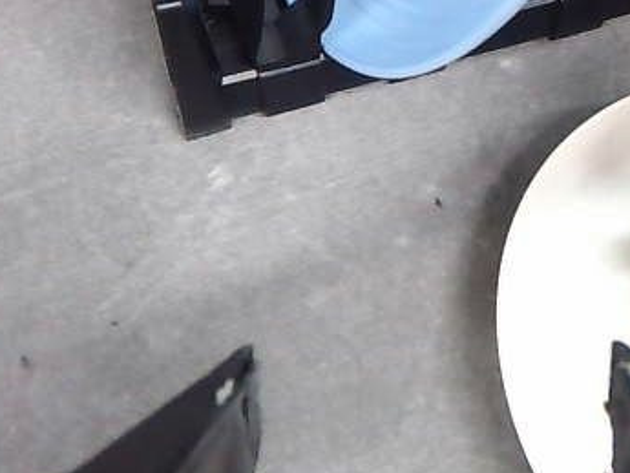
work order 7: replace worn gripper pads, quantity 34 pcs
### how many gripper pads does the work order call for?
34 pcs

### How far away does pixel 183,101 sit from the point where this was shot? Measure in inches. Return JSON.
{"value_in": 11.6}

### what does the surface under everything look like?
a gray, slightly mottled flat surface

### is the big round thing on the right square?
no, its edge is curved

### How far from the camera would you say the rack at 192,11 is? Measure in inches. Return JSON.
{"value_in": 9.9}

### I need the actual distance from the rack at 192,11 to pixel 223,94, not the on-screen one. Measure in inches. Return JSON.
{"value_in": 2.2}

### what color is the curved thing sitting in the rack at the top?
light blue

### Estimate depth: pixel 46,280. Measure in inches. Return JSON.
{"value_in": 11.7}

